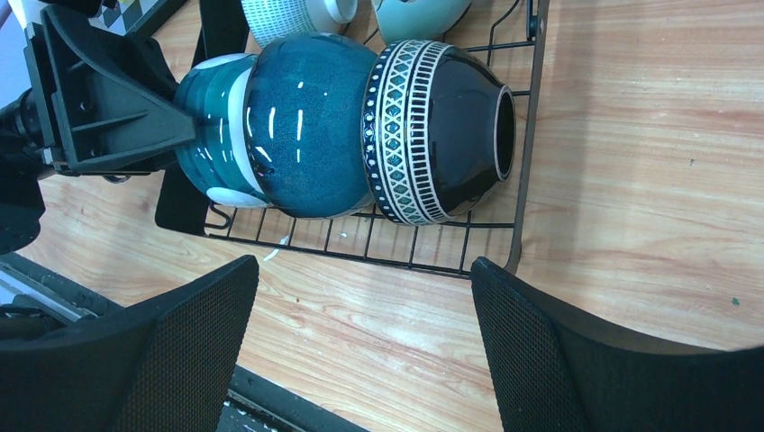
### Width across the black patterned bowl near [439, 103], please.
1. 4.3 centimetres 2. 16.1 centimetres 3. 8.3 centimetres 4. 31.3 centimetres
3

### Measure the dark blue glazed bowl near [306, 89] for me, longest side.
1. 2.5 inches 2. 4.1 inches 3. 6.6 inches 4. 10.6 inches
2

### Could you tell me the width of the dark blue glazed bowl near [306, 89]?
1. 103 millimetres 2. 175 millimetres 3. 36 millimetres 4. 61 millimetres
4

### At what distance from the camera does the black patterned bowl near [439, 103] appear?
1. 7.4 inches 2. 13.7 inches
1

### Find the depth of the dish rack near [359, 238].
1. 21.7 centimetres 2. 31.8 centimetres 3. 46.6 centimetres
2

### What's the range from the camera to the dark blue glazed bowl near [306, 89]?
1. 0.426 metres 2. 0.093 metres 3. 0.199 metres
3

